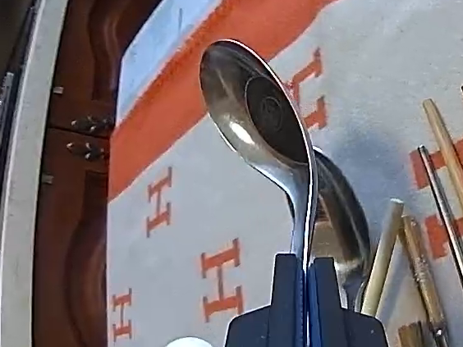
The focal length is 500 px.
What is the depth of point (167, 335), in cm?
33.5
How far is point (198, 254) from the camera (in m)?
0.319
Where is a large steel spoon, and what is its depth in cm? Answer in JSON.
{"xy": [246, 100], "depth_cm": 16.6}
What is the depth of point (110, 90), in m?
0.704
